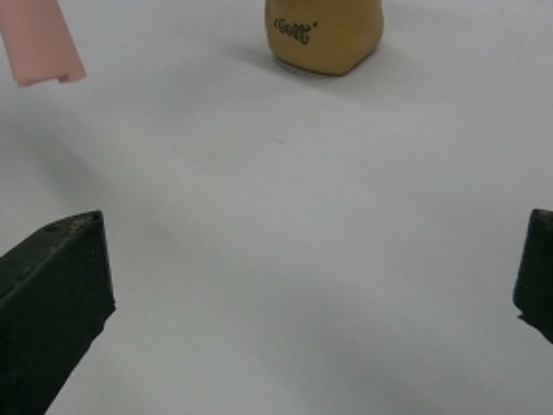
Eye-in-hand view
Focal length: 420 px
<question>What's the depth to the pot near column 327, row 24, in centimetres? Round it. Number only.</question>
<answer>26</answer>
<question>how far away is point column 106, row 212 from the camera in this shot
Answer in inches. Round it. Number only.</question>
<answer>9</answer>
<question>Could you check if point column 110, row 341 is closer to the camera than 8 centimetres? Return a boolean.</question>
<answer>False</answer>
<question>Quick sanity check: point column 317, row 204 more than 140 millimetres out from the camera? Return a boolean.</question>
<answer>True</answer>
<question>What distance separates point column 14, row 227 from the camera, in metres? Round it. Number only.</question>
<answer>0.24</answer>
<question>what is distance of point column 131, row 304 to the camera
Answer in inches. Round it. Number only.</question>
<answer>8</answer>
